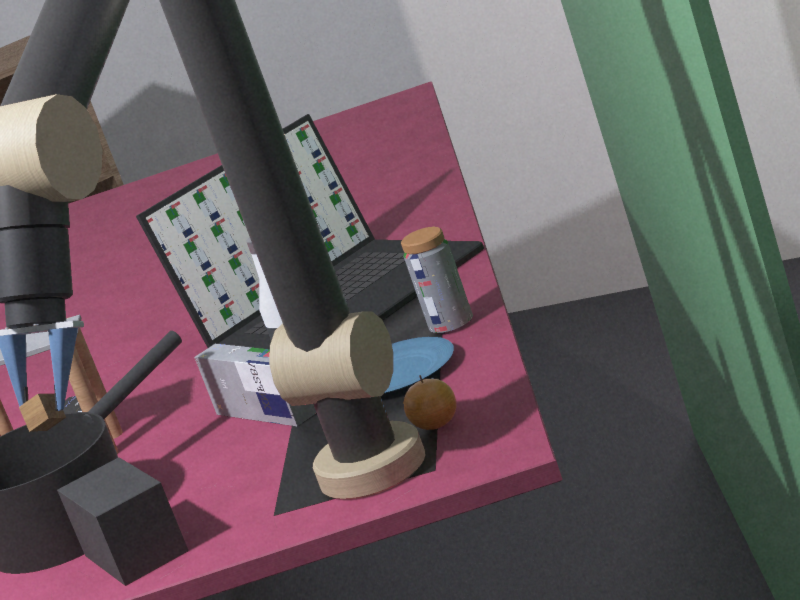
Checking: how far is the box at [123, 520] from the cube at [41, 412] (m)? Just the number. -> 0.48
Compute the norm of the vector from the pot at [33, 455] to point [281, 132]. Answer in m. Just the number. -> 0.63
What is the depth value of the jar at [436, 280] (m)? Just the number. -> 2.81
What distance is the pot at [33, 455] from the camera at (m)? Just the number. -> 2.71
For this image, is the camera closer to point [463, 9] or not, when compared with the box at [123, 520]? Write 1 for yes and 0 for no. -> 0
